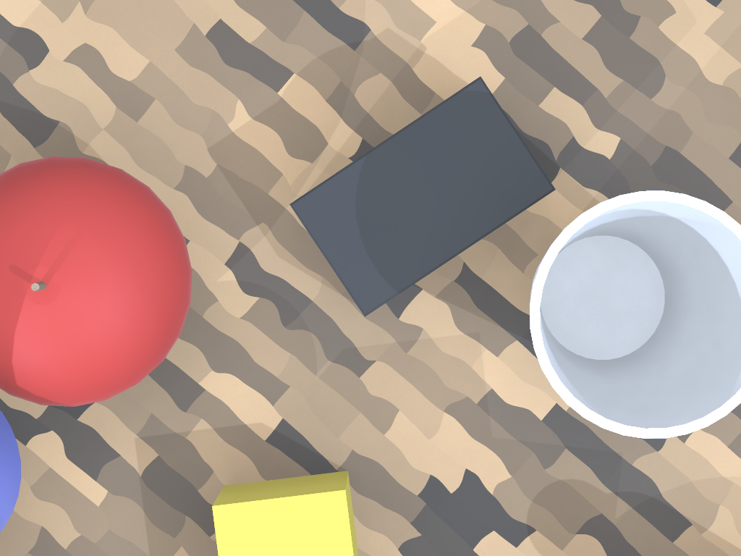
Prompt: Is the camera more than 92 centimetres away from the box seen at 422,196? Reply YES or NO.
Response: NO.

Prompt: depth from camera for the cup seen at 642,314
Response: About 57.8 centimetres.

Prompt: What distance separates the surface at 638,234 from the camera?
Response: About 55.4 centimetres.

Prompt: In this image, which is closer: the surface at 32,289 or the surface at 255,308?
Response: The surface at 32,289.

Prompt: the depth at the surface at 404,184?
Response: About 53.8 centimetres.

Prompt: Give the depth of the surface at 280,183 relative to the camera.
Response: About 58.2 centimetres.

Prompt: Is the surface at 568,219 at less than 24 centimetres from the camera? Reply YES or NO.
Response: NO.

